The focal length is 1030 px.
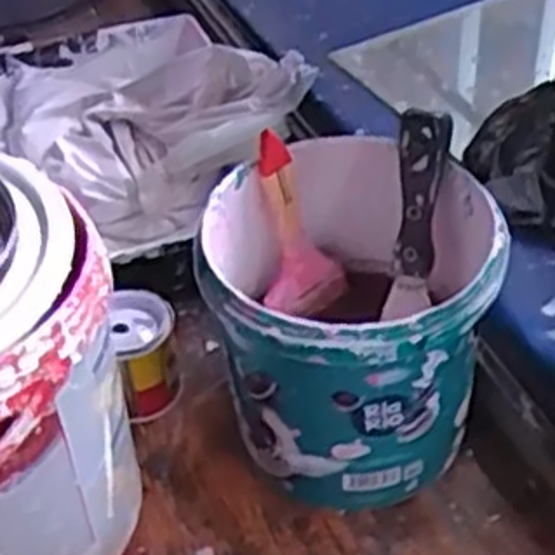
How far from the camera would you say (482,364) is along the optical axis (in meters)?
0.62

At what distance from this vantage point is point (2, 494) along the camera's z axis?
0.50m

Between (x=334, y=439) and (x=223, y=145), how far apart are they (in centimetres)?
28.5

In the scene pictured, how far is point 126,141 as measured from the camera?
77.8cm

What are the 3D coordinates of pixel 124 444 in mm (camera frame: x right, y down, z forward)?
(-84, 92, 582)

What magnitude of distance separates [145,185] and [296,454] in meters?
0.26

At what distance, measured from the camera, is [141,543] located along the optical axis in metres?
0.60

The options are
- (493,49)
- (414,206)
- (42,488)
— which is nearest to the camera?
(42,488)

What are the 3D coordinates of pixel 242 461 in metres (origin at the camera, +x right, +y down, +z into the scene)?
(-0.021, 0.114, 0.647)

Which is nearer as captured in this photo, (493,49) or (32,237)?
(32,237)

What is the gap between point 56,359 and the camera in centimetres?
47.2

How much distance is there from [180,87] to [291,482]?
0.32m

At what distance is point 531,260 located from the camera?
690mm

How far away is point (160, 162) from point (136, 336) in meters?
0.16

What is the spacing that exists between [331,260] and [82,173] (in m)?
0.21

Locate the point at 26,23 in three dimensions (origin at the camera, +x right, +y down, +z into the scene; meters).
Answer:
(-0.241, -0.246, 1.029)

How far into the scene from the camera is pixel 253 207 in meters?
0.61

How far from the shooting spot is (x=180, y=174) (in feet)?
2.50

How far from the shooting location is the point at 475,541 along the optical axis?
1.936ft

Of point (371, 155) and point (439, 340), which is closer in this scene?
point (439, 340)

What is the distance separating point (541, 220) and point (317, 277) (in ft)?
0.57

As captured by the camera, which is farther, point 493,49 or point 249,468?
point 493,49

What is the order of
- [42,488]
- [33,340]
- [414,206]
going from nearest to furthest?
[33,340] → [42,488] → [414,206]
